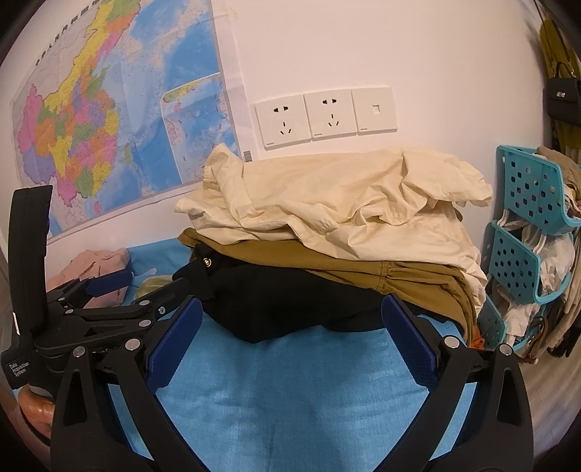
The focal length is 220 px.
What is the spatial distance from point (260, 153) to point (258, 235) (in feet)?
0.585

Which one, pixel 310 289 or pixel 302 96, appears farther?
pixel 302 96

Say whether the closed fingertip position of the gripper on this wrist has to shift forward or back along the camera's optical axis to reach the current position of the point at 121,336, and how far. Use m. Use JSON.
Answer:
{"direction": "back", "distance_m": 0.038}

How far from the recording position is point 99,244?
41.7 cm

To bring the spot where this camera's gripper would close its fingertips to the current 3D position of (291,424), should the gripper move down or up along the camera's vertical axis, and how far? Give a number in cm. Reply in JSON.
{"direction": "down", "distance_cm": 14.9}

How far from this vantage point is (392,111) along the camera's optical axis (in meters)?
0.341

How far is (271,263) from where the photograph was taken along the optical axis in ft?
0.871

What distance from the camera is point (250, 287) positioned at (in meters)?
0.255

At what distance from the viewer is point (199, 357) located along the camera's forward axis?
24.7cm

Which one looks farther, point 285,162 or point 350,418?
point 285,162

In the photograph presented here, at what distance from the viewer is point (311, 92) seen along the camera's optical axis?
1.072 feet

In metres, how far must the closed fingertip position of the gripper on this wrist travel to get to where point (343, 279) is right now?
0.136

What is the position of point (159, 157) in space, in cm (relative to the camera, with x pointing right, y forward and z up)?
(-26.1, 37.1, 15.9)

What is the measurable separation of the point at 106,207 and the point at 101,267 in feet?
0.484

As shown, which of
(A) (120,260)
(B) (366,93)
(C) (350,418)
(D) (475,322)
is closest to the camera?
(C) (350,418)

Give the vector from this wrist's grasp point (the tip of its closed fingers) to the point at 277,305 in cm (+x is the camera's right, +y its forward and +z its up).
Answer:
(-1.6, 11.9, -4.2)

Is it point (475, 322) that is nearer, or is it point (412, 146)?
point (475, 322)

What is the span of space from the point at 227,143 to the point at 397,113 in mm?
324

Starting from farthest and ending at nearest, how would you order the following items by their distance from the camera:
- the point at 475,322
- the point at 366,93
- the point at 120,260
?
1. the point at 120,260
2. the point at 366,93
3. the point at 475,322

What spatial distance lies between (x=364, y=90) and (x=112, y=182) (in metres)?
0.557

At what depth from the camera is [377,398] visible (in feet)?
0.561

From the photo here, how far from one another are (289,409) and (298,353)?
0.240 ft

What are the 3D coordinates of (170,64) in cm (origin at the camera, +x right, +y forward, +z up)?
(-22.5, 27.7, 32.2)

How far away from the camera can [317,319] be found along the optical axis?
0.800 ft

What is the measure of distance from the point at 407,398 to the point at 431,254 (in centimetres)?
16.3

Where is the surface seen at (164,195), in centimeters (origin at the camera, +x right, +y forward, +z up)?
(-26.7, 41.4, 8.9)

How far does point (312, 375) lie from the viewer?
0.707ft
